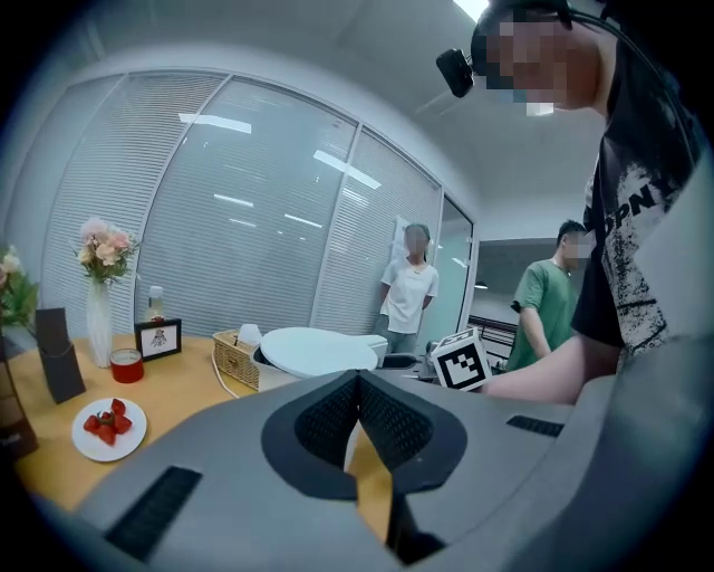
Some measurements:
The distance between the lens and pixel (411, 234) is 1203 millimeters.
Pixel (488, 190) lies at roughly 2090 millimeters from the camera.
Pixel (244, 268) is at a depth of 837 millimeters.
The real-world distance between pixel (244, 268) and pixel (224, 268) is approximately 112 millimeters.
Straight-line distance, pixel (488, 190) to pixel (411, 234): 2244 millimeters.
